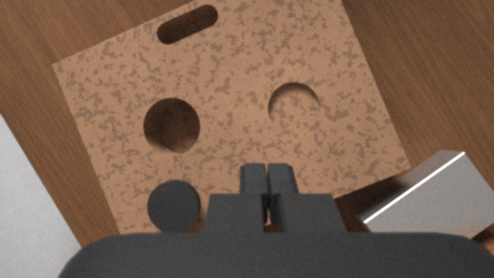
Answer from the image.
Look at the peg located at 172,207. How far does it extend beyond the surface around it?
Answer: roughly 0.9 centimeters
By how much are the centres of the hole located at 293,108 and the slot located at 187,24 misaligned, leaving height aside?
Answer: roughly 9.2 centimeters
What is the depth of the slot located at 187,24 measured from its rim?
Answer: roughly 2.3 centimeters
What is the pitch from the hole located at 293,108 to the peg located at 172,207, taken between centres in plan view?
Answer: roughly 10.4 centimeters
